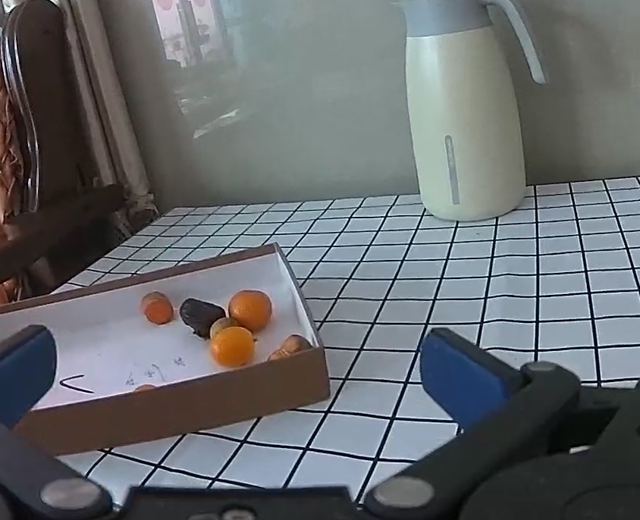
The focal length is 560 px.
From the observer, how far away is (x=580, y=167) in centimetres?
69.7

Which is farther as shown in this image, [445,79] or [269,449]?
[445,79]

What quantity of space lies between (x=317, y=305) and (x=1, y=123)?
1.967 ft

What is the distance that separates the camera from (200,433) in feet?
1.282

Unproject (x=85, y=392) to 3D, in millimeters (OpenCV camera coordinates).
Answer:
(-200, 120, 451)

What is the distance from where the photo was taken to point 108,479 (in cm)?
35.2

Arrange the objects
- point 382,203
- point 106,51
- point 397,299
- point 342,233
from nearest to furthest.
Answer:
point 397,299 < point 342,233 < point 382,203 < point 106,51

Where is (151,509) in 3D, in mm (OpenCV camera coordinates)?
(-18, 28, 56)

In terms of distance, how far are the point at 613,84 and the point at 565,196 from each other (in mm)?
164

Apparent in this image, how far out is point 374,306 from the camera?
1.705 feet

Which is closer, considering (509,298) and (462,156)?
(509,298)

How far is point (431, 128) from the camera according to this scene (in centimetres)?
62.2

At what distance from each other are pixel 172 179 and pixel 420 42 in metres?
0.516

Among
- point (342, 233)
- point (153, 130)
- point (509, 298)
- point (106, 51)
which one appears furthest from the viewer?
point (153, 130)

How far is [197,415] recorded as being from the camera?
0.386 metres

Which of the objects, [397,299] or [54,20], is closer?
[397,299]

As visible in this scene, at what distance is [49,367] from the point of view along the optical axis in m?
0.117

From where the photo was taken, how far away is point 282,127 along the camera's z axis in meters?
0.827

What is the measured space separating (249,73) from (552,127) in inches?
17.60

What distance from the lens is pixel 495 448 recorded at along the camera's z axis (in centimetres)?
7.0

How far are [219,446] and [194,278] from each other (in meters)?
0.231

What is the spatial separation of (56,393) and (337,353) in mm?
251

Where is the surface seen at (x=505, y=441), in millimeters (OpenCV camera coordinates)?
(26, 25, 72)
